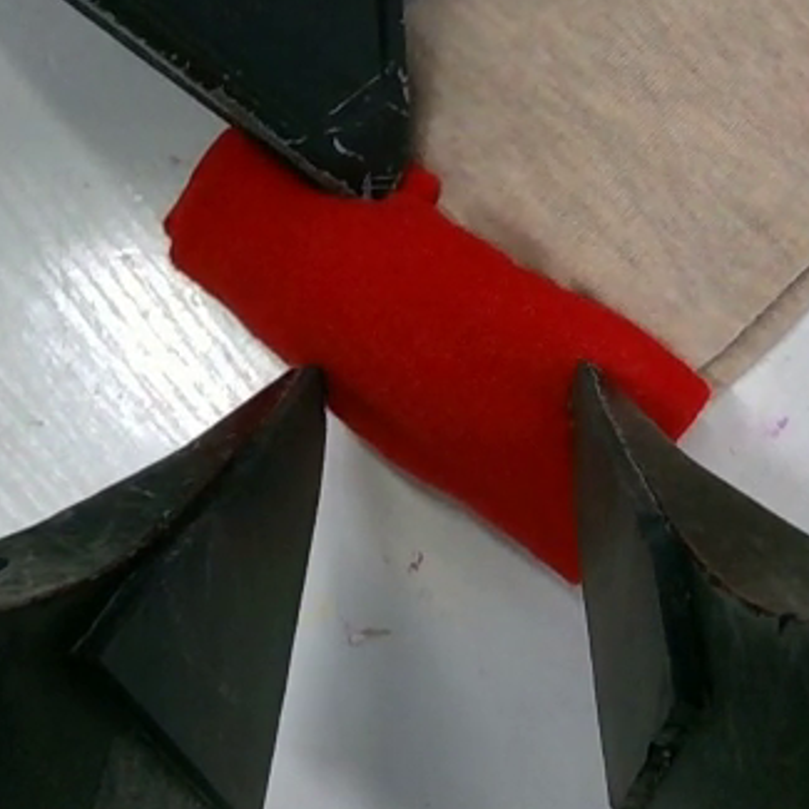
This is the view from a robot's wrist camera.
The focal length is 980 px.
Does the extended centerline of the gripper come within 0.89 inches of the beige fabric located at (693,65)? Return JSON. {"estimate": false}
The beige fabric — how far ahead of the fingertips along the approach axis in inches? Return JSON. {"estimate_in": 2.1}
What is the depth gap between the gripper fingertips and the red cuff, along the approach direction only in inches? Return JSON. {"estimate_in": 0.3}
